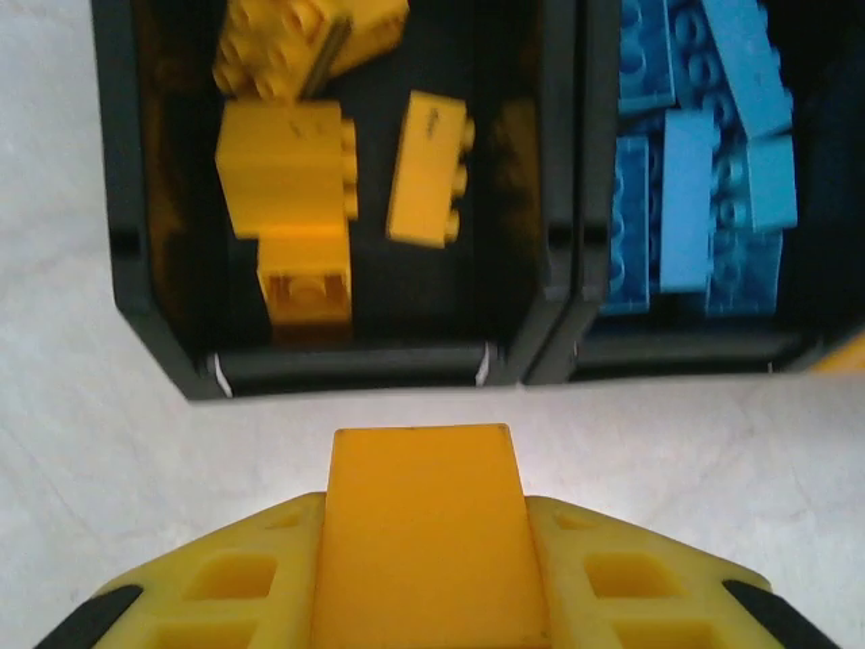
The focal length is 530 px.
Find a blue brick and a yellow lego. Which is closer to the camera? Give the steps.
Blue brick: at (629, 242), depth ~ 20.4 cm
Yellow lego: at (430, 176), depth ~ 18.2 cm
Depths: 18.2 < 20.4
Answer: yellow lego
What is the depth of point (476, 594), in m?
0.07
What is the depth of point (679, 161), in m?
0.19
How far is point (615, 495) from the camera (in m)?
0.25
